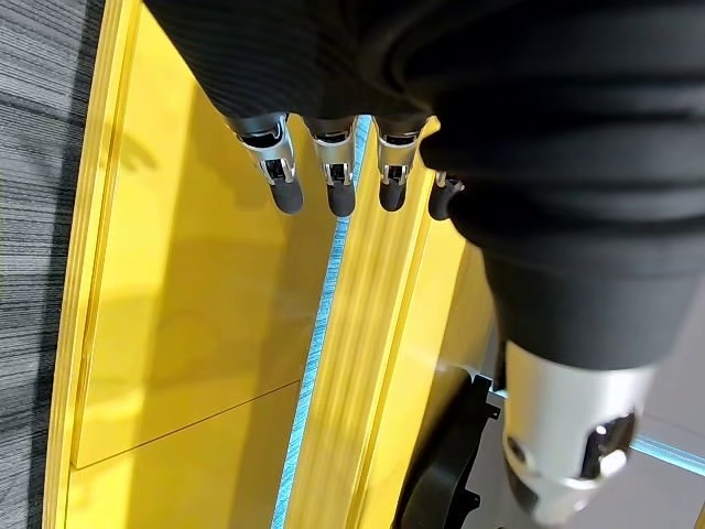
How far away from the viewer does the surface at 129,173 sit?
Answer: 0.286 metres
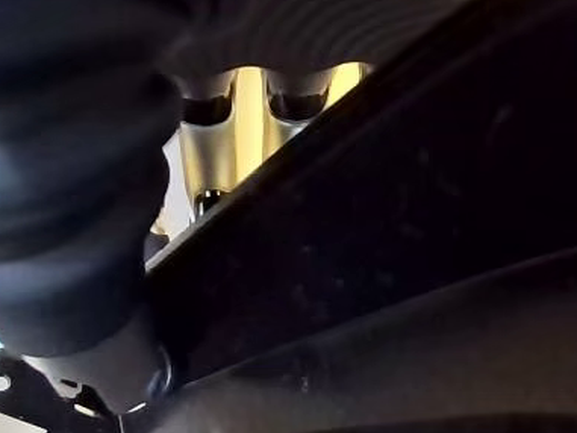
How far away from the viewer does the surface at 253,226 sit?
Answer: 0.091 metres
